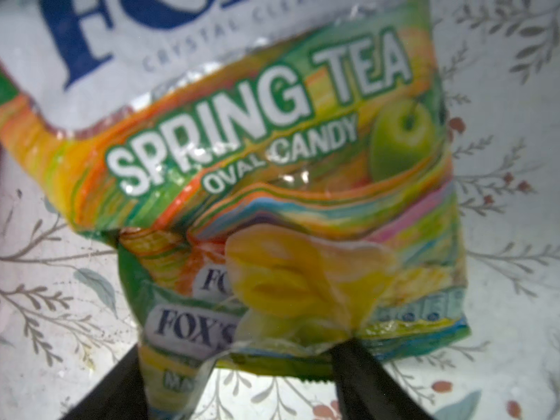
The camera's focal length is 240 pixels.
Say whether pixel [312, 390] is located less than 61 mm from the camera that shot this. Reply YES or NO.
NO
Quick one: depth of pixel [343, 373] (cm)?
7 cm
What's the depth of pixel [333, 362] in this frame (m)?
0.08 m
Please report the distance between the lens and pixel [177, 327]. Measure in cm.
6 cm
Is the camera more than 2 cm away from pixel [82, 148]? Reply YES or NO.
YES
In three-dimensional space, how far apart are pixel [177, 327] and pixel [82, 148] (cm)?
5 cm
